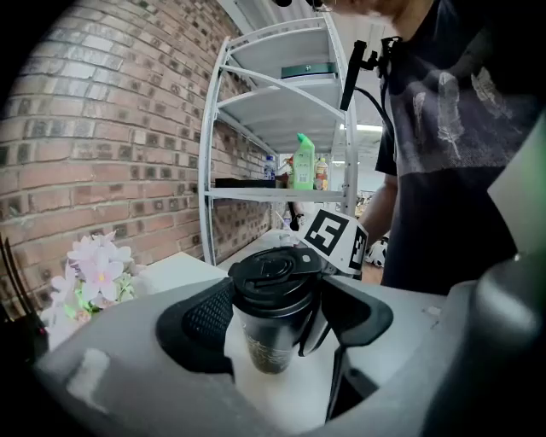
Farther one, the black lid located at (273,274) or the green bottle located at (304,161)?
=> the green bottle
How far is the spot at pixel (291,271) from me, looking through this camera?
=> about 100 mm
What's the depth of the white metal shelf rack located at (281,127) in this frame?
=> about 730 mm
